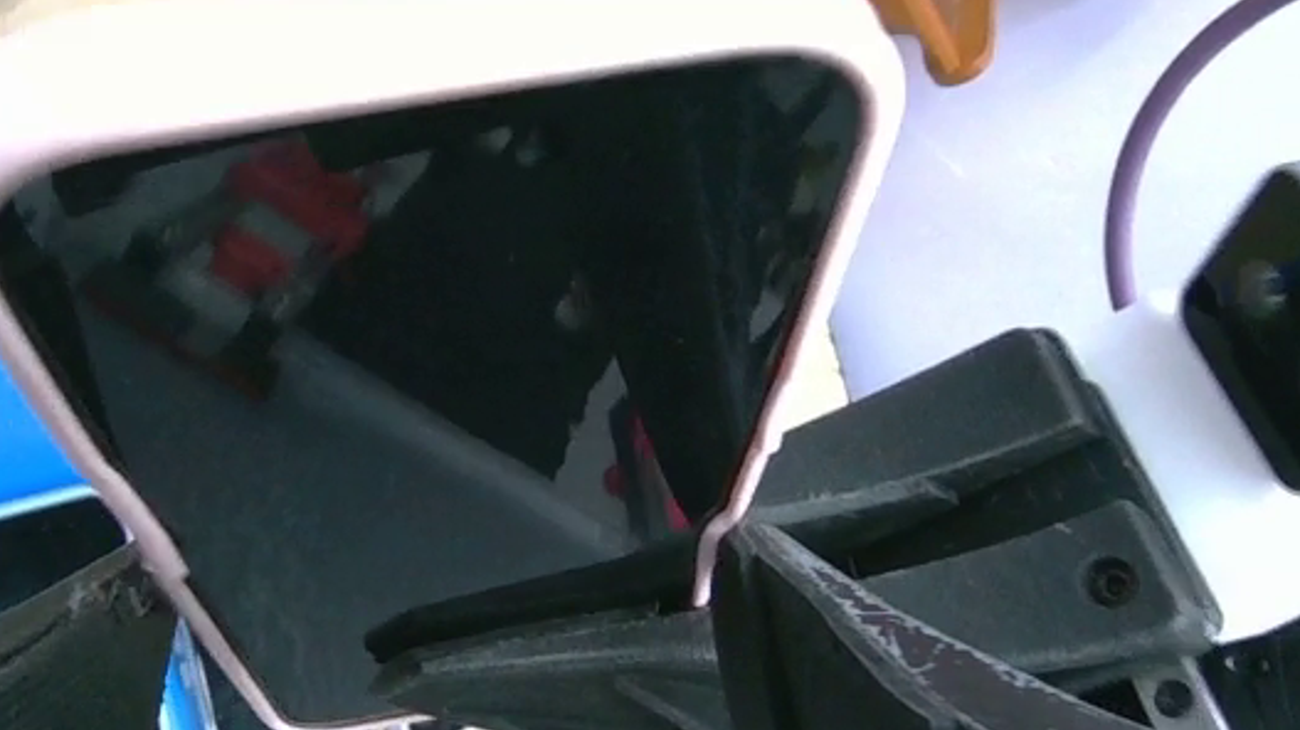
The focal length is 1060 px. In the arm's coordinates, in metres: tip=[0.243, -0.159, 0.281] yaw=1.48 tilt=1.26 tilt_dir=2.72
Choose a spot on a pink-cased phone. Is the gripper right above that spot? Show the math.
Pink-cased phone: pixel (203, 65)
Spot straight below the gripper: (465, 549)
Offset right in the picture ≈ -0.072 m
Offset up in the picture ≈ 0.021 m
Picture right, in the arm's axes = (cos(yaw), sin(yaw)) = (cos(1.48), sin(1.48)) = (0.091, 0.996)
Picture up, in the arm's axes = (-sin(yaw), cos(yaw)) = (-0.996, 0.091)
Move = offset right × picture right + offset up × picture up = -0.072 × (0.091, 0.996) + 0.021 × (-0.996, 0.091) = (-0.027, -0.070) m
Goal = tip + move = (0.243, -0.159) + (-0.027, -0.070) = (0.216, -0.229) m
Distance to move = √((-0.027)² + (-0.070)²) = 0.075 m
Lined up (within 0.02 m)? 0.075 ≥ 0.02, so no
